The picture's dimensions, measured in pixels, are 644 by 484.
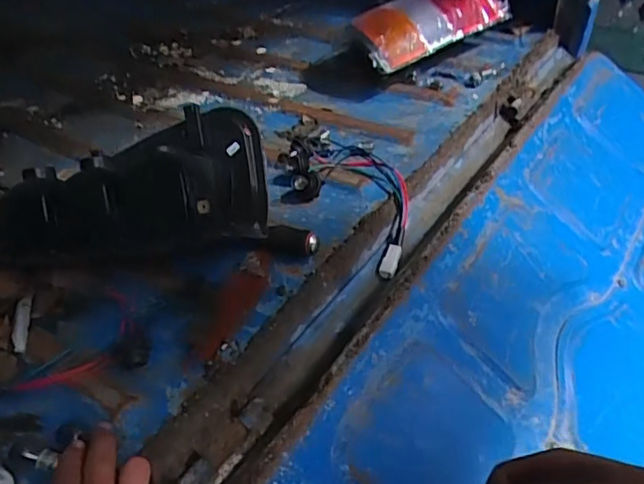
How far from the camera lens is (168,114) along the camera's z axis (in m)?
0.92

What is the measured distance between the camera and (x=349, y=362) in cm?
52.3

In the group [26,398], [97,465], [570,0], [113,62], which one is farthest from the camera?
[113,62]

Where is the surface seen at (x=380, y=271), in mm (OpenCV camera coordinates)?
(65, 33, 645)

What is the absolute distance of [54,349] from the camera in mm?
538

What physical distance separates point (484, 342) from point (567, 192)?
11.90 inches

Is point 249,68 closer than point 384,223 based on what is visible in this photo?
No

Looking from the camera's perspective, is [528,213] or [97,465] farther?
[528,213]

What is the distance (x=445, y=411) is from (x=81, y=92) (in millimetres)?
868

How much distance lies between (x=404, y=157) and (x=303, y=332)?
0.30 metres

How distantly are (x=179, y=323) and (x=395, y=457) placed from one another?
0.24 meters

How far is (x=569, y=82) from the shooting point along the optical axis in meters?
0.88

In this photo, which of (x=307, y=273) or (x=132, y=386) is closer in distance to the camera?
(x=132, y=386)

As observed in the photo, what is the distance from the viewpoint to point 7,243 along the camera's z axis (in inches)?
22.96

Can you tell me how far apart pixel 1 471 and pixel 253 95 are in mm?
684

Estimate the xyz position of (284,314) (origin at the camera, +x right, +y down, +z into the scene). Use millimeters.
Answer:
(-37, 71, 558)

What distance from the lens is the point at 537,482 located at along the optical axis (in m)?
0.39

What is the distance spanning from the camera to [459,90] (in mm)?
865

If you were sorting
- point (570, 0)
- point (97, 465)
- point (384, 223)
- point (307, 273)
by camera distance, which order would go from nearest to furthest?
point (97, 465) < point (307, 273) < point (384, 223) < point (570, 0)

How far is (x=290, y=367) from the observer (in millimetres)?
552

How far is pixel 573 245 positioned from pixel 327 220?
12.59 inches

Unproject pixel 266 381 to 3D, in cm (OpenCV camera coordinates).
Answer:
(-5.2, 13.2, 53.6)

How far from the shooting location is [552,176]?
78.5 cm
